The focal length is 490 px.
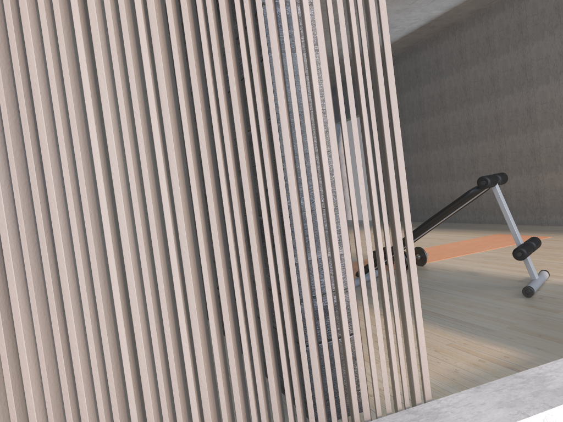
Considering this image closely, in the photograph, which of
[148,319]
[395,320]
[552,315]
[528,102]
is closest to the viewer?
[148,319]

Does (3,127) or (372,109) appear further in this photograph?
(372,109)

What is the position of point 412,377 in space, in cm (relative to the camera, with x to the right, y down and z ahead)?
(33, 42, 122)

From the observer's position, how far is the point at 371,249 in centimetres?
117

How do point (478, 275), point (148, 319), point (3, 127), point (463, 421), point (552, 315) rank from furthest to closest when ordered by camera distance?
point (478, 275), point (552, 315), point (463, 421), point (148, 319), point (3, 127)

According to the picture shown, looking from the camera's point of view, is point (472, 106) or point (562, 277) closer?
point (562, 277)

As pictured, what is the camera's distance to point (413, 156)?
7.95m

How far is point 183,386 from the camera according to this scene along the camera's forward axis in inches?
40.9

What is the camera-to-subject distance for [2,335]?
2.94 feet

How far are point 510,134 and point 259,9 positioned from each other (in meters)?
5.80

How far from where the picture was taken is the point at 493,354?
2.11 metres

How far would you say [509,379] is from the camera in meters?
1.26

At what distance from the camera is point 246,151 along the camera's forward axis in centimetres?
108

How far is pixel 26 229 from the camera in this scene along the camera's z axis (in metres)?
0.91

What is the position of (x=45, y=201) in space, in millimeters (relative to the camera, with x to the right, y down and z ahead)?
(-454, -17, 940)

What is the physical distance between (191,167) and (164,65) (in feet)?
0.71

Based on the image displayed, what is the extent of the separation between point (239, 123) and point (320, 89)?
71 cm

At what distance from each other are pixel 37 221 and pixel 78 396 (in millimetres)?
347

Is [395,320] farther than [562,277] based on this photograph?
No

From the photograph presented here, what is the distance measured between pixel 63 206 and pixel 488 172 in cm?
641

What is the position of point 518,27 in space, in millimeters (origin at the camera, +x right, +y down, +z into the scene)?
(2794, -2160, 5743)

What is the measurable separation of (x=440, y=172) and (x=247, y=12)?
6789 millimetres

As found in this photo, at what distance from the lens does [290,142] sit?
3.62ft
